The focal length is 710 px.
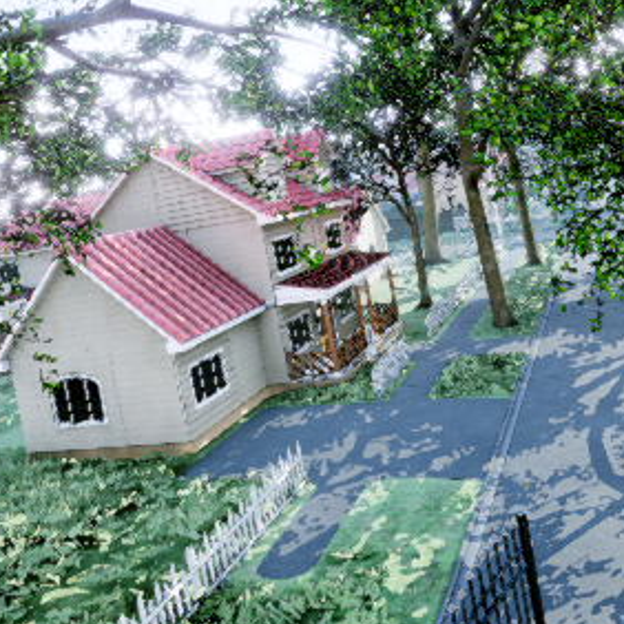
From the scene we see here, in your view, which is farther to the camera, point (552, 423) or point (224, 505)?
point (552, 423)

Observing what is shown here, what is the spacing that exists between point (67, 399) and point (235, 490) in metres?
7.95

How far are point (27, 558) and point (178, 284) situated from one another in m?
8.93

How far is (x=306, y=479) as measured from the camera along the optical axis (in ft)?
61.4

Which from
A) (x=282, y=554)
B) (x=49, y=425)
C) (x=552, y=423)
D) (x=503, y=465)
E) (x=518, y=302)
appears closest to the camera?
(x=282, y=554)

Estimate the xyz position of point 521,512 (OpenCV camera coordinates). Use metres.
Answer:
(2.54, 2.33, 8.76)

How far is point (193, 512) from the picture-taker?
17424 mm

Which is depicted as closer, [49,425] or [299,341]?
[49,425]

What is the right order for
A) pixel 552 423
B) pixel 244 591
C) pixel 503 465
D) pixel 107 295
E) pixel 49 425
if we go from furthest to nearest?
pixel 49 425 > pixel 107 295 > pixel 552 423 > pixel 503 465 > pixel 244 591

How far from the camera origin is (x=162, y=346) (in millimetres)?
21757

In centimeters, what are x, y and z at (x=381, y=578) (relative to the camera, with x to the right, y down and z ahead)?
(136, 472, 1384)

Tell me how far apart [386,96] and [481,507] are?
20.8 m

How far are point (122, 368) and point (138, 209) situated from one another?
7190 mm

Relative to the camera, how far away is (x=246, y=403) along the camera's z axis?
2516 cm

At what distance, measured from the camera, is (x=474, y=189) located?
28.3 metres

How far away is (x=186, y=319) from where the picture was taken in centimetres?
2233

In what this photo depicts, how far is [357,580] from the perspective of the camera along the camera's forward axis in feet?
45.4

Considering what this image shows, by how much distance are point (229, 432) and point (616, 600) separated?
566 inches

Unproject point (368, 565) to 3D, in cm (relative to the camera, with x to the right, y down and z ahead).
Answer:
(116, 466, 1437)

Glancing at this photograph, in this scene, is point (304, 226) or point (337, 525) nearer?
point (337, 525)

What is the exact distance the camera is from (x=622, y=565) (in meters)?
12.4

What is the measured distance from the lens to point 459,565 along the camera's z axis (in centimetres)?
1361

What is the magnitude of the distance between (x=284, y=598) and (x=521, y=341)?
16.2 meters
